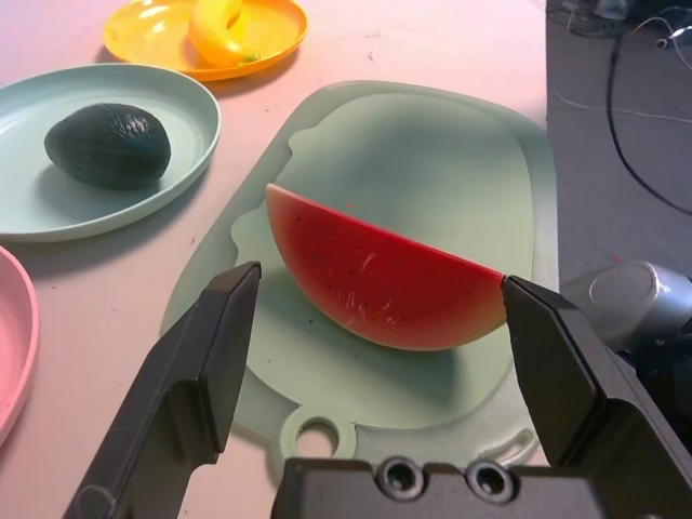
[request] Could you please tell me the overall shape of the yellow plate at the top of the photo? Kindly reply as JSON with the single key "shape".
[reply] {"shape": "round"}
[request] what is distance between the surface at <454, 431> and the surface at <163, 456>
In cm, please.
[reply] around 14.2 centimetres
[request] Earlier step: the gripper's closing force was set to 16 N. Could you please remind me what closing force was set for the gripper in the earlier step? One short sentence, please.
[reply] The gripper's closing force was set to 16 N.
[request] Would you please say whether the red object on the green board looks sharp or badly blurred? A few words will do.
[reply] Reasonably sharp, not badly blurred
[request] Which one is farther, camera-wise: the surface at <163, 456> or the curved banana located at <220, 34>?
[reply] the curved banana located at <220, 34>
[request] Compute the depth of the surface at <424, 315> in camera coordinates. In cm, please.
[reply] around 17.2 centimetres
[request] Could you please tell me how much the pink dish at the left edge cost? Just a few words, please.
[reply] Can't tell from the photo
